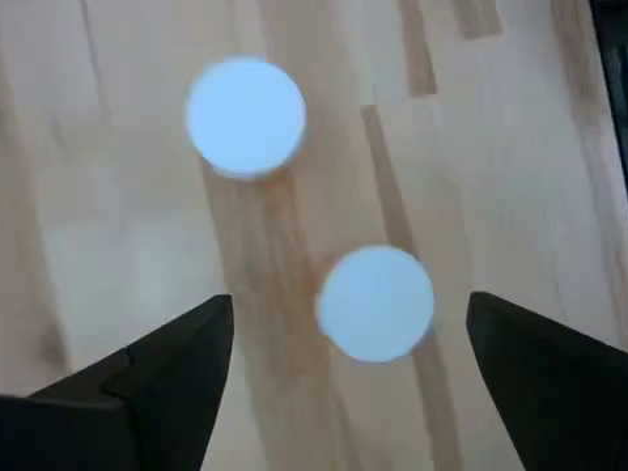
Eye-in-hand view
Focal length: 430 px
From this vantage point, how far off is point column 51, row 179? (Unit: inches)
roughly 8.6 in
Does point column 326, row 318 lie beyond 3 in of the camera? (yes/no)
yes
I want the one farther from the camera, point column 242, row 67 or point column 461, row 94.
point column 461, row 94
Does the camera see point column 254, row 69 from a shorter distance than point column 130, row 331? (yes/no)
yes
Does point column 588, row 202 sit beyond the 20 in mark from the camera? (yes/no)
no
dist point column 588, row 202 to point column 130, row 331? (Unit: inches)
roughly 10.4 in
